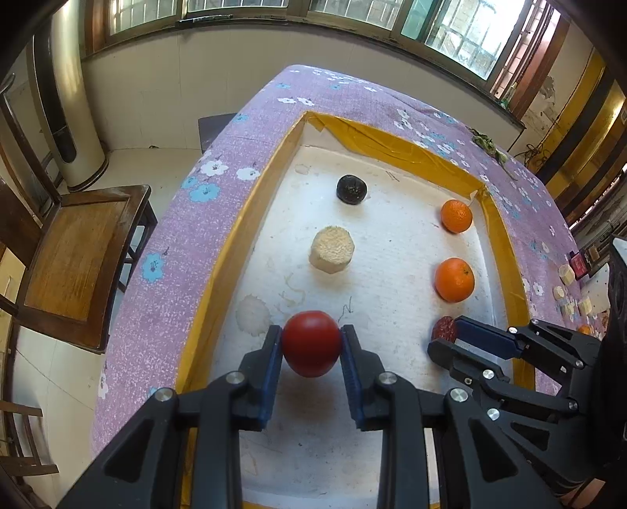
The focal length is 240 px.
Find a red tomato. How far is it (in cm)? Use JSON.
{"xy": [312, 338], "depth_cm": 10.4}
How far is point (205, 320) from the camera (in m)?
0.097
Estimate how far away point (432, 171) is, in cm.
23.4
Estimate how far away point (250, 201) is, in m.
0.132
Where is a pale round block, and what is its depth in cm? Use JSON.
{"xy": [332, 251], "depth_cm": 15.7}
